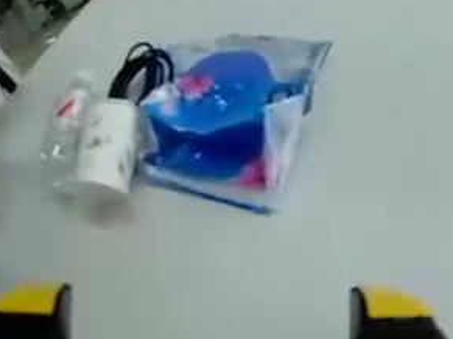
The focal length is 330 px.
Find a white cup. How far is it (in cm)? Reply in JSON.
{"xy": [105, 159], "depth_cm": 26.8}
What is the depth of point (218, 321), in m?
0.194
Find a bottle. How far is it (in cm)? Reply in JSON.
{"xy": [59, 143], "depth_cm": 32.3}
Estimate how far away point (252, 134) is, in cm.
24.0
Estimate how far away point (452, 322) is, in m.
0.127
